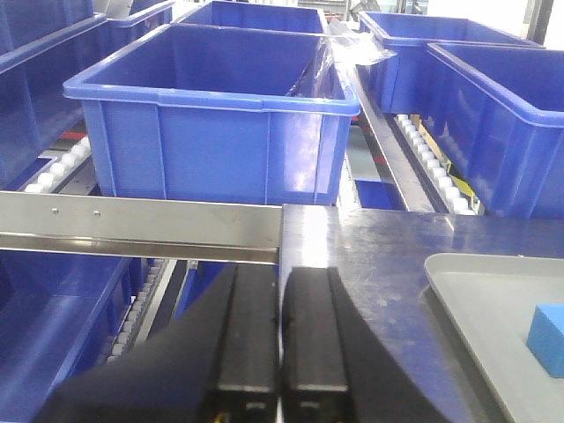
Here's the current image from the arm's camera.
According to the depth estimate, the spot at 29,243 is 61 cm from the camera.
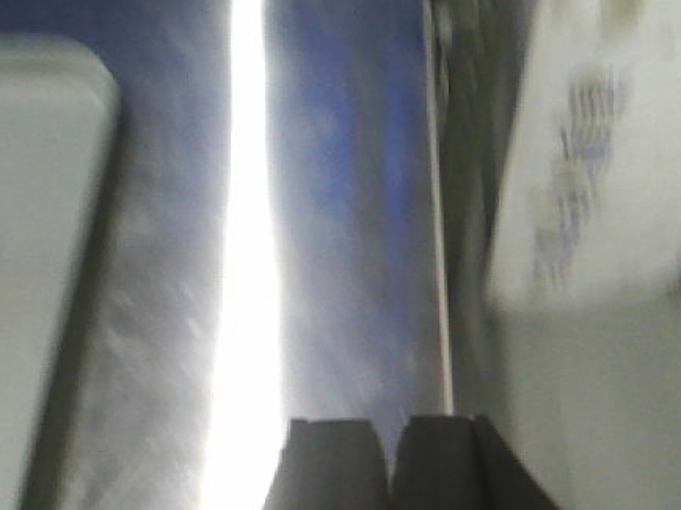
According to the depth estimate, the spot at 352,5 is 39 cm from the camera.
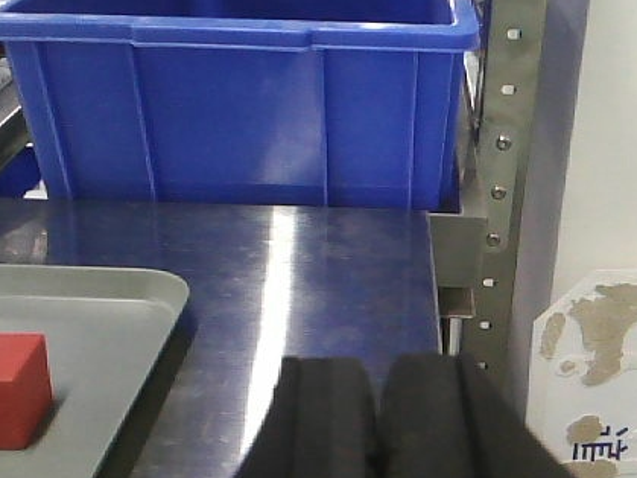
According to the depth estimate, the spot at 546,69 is 80 cm from the camera.
